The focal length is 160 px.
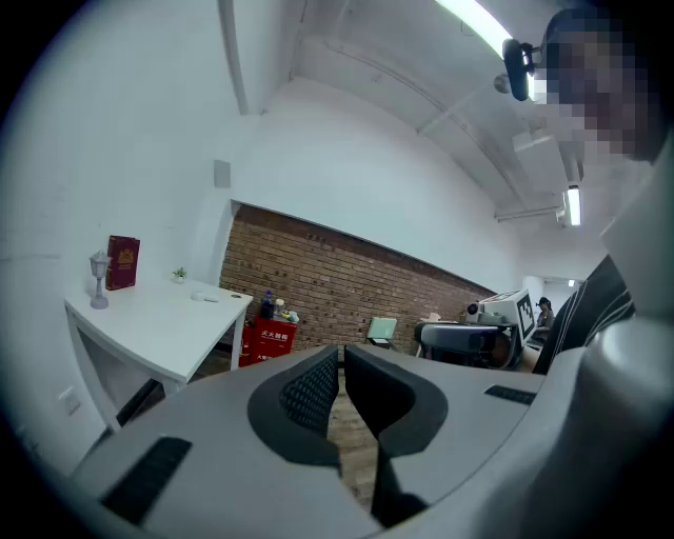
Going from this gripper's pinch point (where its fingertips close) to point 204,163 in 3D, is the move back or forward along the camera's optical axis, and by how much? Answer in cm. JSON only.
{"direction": "forward", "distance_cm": 67.0}

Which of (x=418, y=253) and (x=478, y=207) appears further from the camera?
(x=478, y=207)

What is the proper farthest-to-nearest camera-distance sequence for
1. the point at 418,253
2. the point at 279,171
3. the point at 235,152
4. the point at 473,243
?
the point at 473,243 > the point at 418,253 > the point at 279,171 > the point at 235,152

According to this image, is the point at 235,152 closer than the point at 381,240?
Yes

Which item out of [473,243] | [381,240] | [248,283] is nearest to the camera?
[248,283]

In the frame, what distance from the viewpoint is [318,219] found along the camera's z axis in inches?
52.49

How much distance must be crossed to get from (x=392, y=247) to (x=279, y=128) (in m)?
1.592

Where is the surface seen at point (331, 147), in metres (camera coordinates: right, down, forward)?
(-0.061, -1.148, 1.300)

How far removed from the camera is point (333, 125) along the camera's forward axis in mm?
1284

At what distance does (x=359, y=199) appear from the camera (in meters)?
1.424

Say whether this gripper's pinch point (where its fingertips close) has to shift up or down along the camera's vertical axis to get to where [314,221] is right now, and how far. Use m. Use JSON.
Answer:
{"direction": "up", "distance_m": 0.456}

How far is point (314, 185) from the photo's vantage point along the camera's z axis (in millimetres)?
1291

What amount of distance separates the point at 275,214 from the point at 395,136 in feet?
5.434

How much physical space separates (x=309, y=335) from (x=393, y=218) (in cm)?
147.0

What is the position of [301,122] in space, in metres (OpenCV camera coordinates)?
(-0.344, -1.403, 1.189)

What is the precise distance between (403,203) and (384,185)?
0.935 feet

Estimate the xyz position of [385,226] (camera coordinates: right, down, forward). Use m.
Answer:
(0.483, -0.417, 1.526)

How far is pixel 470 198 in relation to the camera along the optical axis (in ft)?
6.424

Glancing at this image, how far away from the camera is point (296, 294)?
146.0 centimetres

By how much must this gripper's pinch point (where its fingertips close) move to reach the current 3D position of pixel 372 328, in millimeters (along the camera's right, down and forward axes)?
(375, 618, 1564)

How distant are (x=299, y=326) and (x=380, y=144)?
211.1cm

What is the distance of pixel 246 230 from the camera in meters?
1.295

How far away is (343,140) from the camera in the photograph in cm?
132.8

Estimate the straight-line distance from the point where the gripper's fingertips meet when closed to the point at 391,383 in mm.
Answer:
51

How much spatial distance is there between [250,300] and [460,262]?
2.521 m

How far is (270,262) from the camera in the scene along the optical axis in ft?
4.508

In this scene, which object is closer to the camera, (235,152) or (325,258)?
(235,152)
